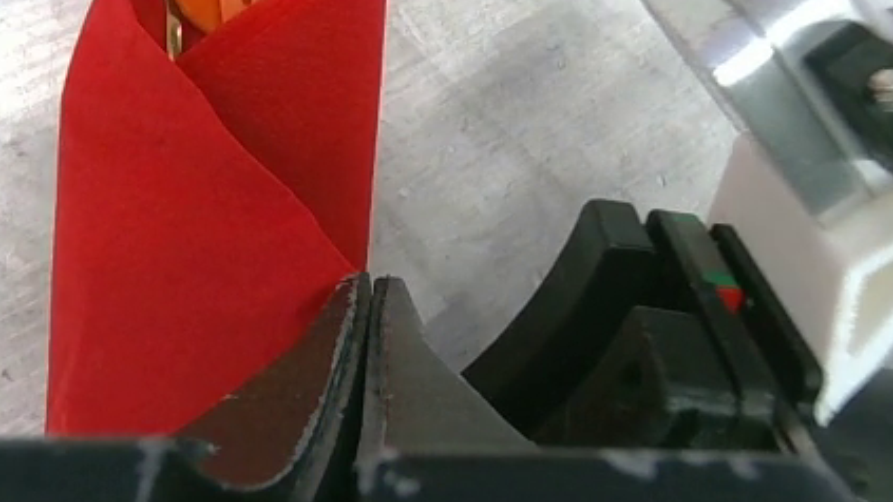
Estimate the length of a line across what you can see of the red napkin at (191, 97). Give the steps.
Actual size ≈ 7.5 cm
Edges: (64, 89), (376, 110)
Size in pixels = √((376 − 64)² + (110 − 89)²) = 313 px
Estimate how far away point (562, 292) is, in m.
0.171
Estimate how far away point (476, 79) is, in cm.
23.5
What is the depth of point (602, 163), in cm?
25.3
